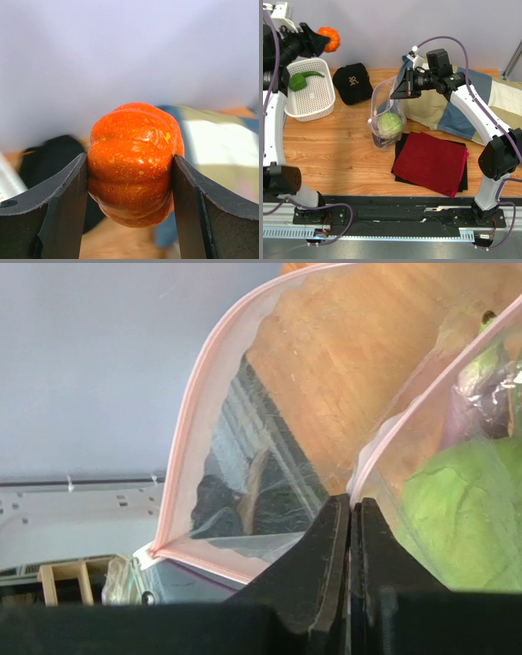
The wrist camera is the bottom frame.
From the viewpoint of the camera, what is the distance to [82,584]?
13.397 ft

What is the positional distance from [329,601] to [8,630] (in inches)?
1.90

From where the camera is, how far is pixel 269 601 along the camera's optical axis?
7.8 cm

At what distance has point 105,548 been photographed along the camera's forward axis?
1.754 ft

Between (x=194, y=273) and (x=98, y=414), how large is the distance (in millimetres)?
272

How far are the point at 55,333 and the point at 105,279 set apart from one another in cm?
10.1

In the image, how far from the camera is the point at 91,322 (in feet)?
2.40

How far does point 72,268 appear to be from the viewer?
671mm

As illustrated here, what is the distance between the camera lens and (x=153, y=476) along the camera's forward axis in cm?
97.4

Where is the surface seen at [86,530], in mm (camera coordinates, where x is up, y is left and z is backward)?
(-66, 157, -514)

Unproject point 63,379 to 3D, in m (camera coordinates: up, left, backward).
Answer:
(0.113, 0.272, -0.781)

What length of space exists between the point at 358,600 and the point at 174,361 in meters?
0.77

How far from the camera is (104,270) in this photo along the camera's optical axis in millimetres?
685

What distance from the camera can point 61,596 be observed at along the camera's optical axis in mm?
3991

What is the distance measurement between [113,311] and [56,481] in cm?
32.4

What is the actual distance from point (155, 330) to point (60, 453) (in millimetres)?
259

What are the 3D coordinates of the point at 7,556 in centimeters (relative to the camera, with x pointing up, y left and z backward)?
(-8.2, 21.0, -48.1)

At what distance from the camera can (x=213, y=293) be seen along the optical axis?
2.461 ft
